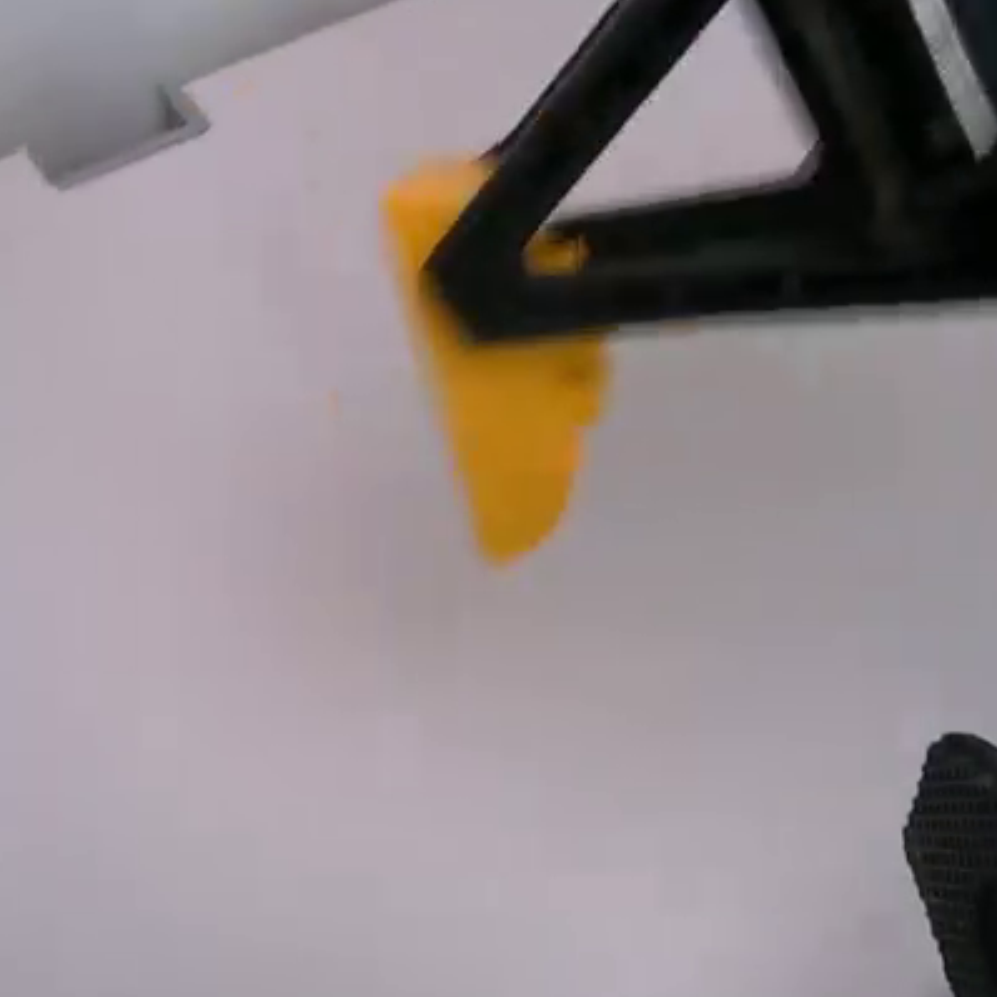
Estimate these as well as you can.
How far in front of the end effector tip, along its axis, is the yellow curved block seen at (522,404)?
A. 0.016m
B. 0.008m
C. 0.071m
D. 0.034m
C. 0.071m
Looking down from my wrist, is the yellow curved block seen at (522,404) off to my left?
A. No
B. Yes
A. No
